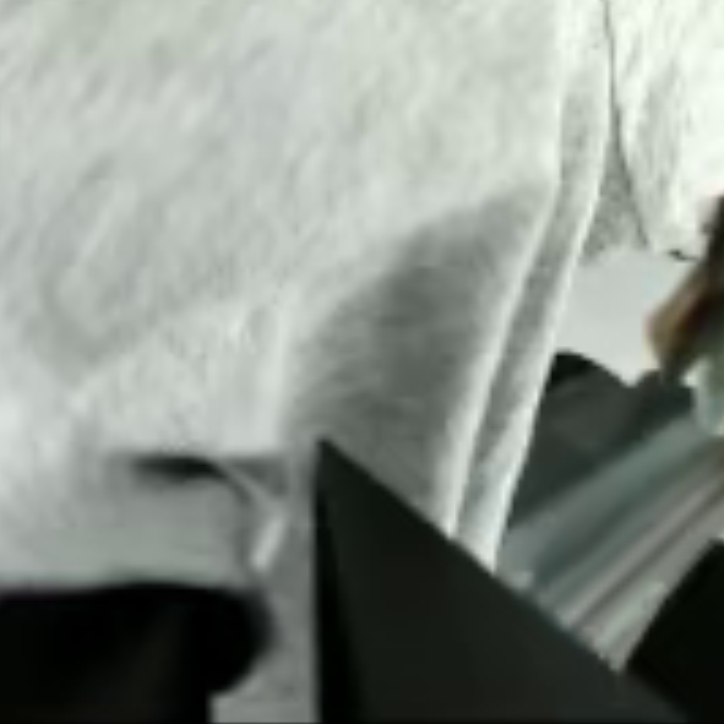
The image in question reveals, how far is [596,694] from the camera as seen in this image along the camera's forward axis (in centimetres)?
11.2

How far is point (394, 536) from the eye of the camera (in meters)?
0.14

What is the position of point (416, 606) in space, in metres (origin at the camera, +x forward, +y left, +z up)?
(0.127, -0.005, -0.023)

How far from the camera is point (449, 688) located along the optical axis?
0.12 m

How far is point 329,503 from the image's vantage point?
0.15m

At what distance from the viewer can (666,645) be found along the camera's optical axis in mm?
624

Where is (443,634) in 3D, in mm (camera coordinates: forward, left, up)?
(122, -7, -25)

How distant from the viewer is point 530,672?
11.6cm

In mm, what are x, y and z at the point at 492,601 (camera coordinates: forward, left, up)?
(127, -12, -23)

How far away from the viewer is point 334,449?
164 millimetres

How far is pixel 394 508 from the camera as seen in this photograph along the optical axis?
0.481 feet

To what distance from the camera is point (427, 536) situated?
14.1cm
